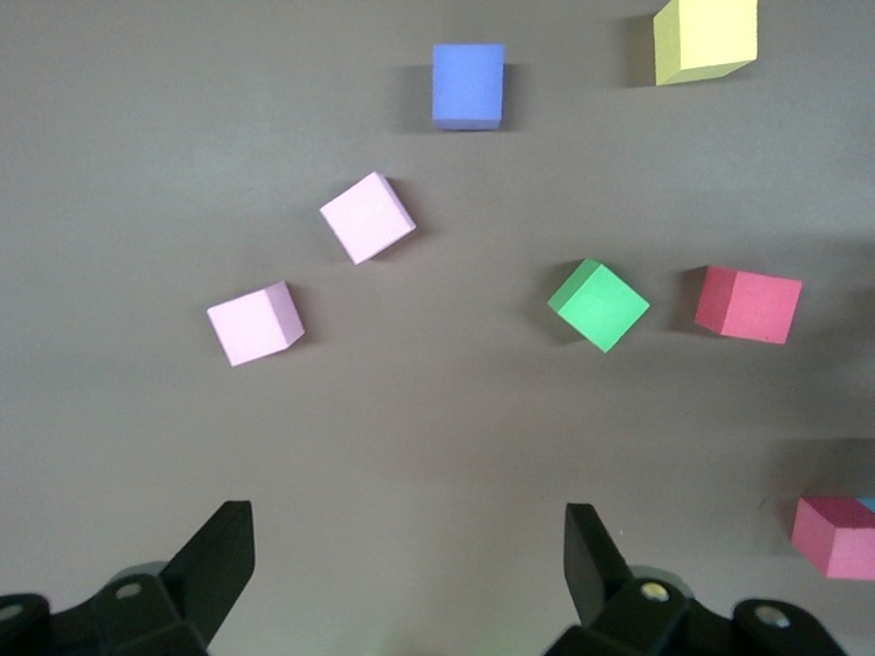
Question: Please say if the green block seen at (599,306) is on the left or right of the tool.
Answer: Right

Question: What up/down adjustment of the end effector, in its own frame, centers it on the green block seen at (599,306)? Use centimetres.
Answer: 5.8 cm up

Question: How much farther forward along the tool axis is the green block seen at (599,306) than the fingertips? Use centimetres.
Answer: 33.4 cm

